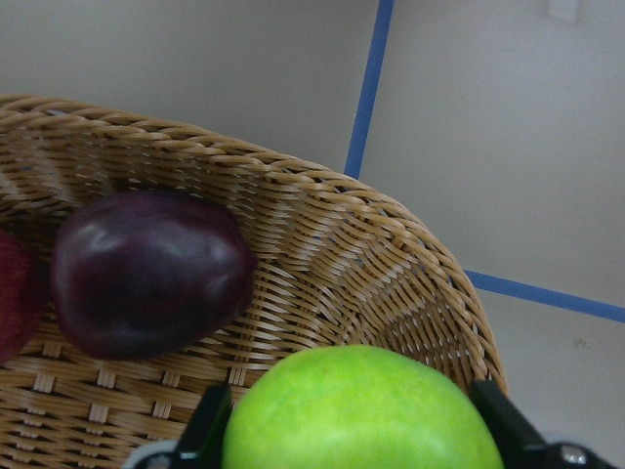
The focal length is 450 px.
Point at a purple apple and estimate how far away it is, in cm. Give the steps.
Location: (147, 275)
Edge pixels: (50, 288), (256, 257)
Size in pixels = sqrt((256 - 50)^2 + (288 - 257)^2) = 208 px
True size ≈ 9.2 cm
Distance = focal length * true size / size in pixels = 450 * 9.2 / 208 = 19.9 cm
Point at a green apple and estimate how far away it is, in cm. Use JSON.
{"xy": [361, 405], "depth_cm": 12.5}
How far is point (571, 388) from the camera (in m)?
0.29
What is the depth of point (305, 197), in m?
0.22
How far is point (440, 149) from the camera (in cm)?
29.1
